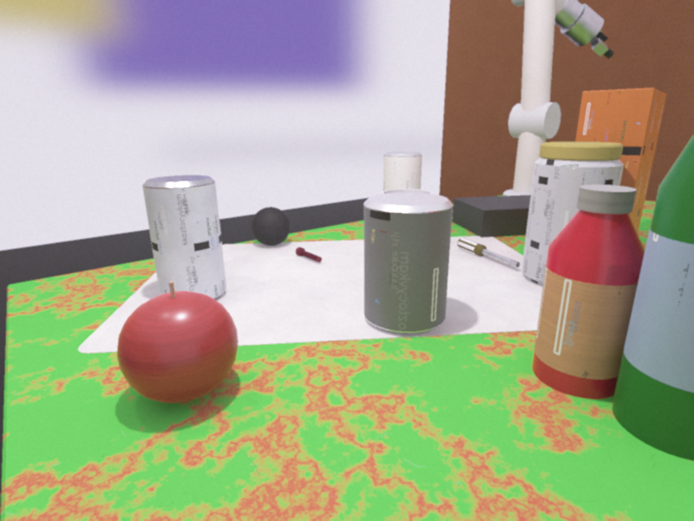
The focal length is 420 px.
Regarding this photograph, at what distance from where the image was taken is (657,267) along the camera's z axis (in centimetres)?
22.0

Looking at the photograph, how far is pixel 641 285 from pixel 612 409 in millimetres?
84

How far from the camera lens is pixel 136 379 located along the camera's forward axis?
9.79 inches

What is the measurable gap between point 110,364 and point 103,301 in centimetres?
14.0

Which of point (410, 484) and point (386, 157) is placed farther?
point (386, 157)

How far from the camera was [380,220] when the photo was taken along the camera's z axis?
335 millimetres

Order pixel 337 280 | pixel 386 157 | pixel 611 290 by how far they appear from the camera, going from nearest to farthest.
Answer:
pixel 611 290, pixel 337 280, pixel 386 157

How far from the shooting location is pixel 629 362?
0.243 m

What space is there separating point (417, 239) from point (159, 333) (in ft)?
0.634

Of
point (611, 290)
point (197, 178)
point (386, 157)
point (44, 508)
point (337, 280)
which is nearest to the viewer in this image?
point (44, 508)

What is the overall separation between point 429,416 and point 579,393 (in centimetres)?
10.1

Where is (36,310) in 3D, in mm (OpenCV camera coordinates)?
(-306, 49, 418)

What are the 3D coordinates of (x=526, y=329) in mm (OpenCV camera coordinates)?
(155, 60, 366)

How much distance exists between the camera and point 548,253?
281 millimetres

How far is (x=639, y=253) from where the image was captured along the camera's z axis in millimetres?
251

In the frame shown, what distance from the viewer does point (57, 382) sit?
30.0cm

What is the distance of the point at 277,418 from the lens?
0.260 metres

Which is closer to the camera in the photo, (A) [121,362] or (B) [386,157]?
(A) [121,362]

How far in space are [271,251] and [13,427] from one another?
1.226ft

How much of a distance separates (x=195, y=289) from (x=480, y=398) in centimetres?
27.8

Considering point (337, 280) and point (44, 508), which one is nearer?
point (44, 508)

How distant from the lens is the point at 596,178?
15.98 inches

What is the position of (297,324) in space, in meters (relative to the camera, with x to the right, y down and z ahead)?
(-0.045, 0.057, 0.381)
